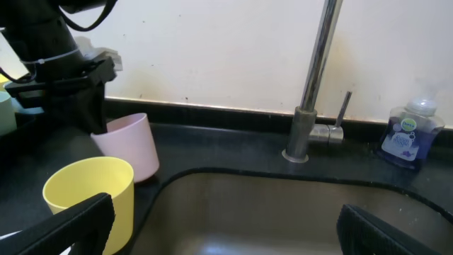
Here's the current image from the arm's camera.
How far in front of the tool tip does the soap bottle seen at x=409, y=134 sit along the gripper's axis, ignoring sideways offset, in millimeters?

About 265 mm.

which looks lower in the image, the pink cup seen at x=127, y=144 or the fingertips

The fingertips.

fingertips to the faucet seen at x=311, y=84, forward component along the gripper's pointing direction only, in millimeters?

About 268 mm.

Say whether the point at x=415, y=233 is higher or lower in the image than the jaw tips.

Lower.

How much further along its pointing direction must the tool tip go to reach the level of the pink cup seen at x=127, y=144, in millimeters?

About 152 mm.

